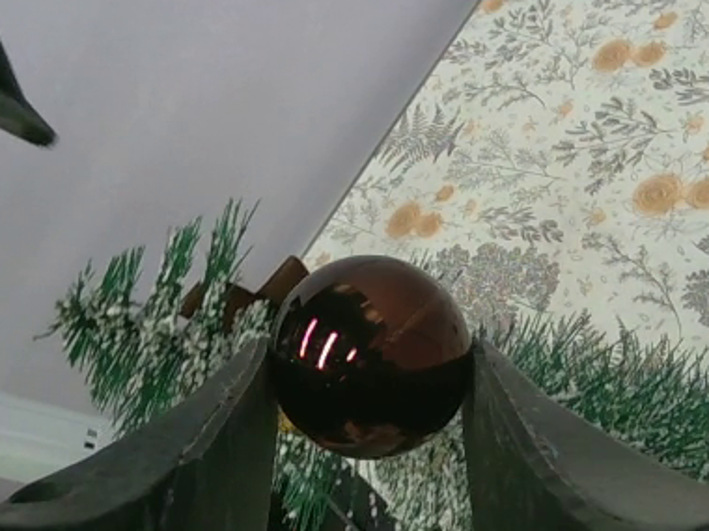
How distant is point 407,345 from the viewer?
121 mm

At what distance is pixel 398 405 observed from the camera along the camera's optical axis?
12.0 cm

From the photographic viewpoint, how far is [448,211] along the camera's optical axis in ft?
2.447

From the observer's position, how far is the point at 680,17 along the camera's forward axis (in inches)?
26.00

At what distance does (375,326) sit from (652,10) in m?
0.684

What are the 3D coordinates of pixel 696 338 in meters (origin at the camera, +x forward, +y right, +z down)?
(0.504, 0.240, 0.051)

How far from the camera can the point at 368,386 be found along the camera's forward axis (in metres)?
0.119

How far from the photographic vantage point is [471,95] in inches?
32.00

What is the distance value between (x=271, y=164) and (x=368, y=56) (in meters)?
0.188

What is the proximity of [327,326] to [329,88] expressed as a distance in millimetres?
833

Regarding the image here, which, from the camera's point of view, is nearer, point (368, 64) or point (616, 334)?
point (616, 334)

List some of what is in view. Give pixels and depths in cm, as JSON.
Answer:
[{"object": "dark glossy ball", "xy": [368, 353], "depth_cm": 11.9}]

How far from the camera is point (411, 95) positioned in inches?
38.58

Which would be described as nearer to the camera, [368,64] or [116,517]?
[116,517]

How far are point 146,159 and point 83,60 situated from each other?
0.125m

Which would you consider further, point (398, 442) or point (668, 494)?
point (398, 442)

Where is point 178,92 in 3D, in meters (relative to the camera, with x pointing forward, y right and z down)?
(0.828, -0.199, -0.196)

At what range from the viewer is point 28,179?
779 mm
